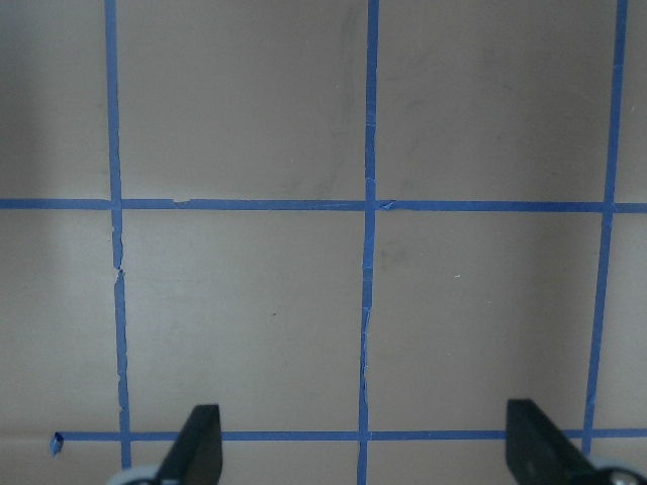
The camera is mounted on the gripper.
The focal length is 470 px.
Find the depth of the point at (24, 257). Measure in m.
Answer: 0.450 m
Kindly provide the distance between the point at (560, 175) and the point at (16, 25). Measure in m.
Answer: 0.526 m
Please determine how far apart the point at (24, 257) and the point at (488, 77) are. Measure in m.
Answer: 0.474 m
